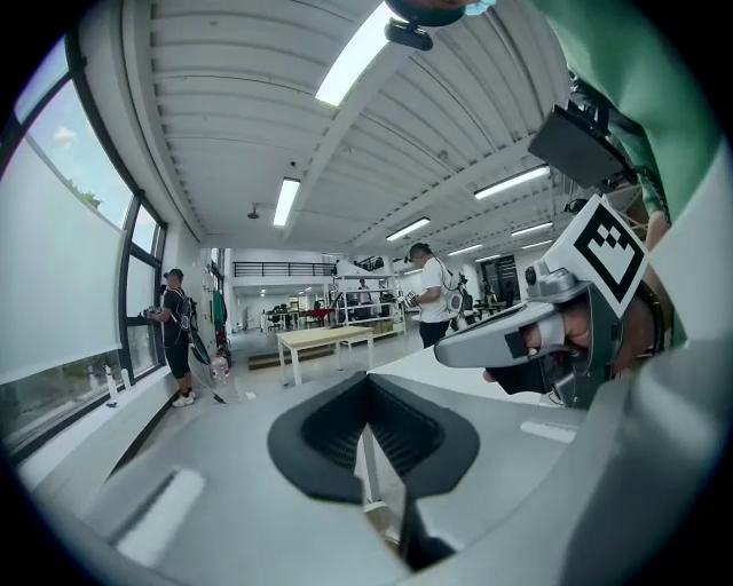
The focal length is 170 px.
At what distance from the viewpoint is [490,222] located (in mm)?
3930

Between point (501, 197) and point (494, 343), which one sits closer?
point (494, 343)

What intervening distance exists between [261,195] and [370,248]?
306.5 cm

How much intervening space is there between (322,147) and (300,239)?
280.8 cm

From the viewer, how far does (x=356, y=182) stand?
7.770ft

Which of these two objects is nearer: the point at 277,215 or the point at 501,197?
the point at 277,215

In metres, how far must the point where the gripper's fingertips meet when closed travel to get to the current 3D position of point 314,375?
2.768

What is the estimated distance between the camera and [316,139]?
1486 mm

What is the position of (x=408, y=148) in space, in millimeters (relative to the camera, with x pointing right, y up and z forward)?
(525, 1752, 1744)

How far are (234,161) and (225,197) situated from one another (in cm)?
81.6

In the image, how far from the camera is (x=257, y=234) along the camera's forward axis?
11.423 ft

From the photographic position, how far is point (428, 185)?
2.534 m

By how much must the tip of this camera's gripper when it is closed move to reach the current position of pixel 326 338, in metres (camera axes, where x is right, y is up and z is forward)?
(-0.400, -0.435, 1.590)

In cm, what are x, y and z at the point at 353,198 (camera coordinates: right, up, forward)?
(-21.1, 158.4, 277.3)

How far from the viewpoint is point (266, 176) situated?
189.7cm

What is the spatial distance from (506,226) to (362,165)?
4766mm

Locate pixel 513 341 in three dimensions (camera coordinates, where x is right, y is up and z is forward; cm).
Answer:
(9.0, -3.1, 8.4)

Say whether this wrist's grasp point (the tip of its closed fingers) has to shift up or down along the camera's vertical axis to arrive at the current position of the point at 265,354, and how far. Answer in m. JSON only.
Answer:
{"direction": "down", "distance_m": 1.277}

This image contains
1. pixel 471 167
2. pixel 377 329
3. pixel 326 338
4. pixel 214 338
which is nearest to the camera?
pixel 326 338

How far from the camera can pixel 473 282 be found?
488.6 centimetres

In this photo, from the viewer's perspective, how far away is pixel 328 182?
2.286m

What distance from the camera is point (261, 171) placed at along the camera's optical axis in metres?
1.770

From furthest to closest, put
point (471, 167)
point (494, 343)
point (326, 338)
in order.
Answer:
point (471, 167)
point (326, 338)
point (494, 343)

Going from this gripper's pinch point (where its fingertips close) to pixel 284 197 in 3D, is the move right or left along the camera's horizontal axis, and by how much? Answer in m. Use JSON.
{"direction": "left", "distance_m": 1.034}

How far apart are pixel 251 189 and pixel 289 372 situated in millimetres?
2941

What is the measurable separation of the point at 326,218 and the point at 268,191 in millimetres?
1302

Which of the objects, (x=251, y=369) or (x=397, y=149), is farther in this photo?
(x=251, y=369)
